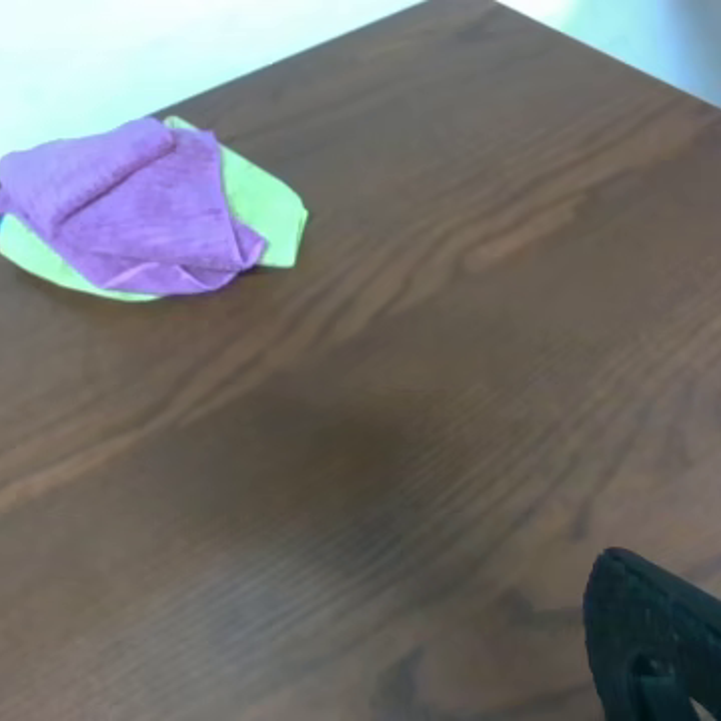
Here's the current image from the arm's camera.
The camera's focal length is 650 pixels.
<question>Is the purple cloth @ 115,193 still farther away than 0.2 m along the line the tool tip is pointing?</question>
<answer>Yep</answer>
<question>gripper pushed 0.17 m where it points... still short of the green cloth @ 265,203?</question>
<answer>Yep</answer>
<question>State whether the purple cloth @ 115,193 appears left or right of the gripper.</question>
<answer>left</answer>
